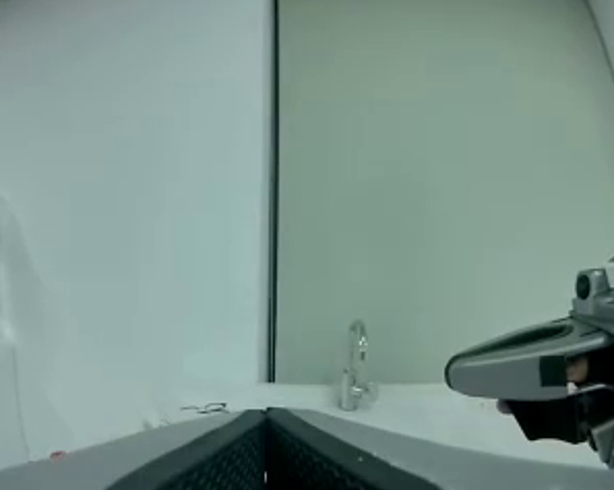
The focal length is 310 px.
(1) What distance separates the spot at pixel column 515, row 211 from the camera? Roughly is fine.
Solution: approx. 106 cm
(2) I'd like to know which is nearer the camera: the spot at pixel column 67, row 373 or the spot at pixel column 350, row 58.
Solution: the spot at pixel column 67, row 373
(3) is the spot at pixel column 418, row 110 nearer to camera compared to the spot at pixel column 118, row 133
Return a boolean.
Solution: false
